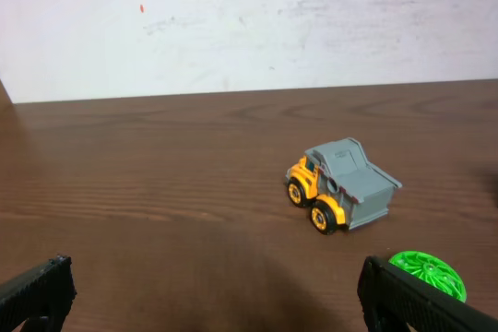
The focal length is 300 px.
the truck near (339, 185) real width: 3.4 inches.
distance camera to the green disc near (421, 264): 9.3 inches.
